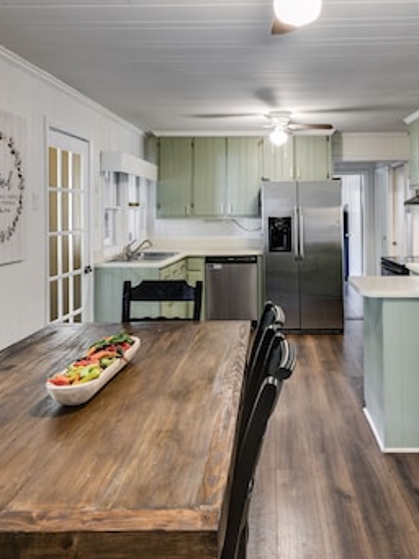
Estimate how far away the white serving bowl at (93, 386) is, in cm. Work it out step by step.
Opposite edges: (48, 394), (141, 344)
Actual size ≈ 30.0 cm
Size in pixels = √((141 - 48)² + (394 - 344)²) = 106 px
Focal length ≈ 490 px
Depth = focal length × actual size / size in pixels = 490 × 30.0 / 106 = 138.7 cm
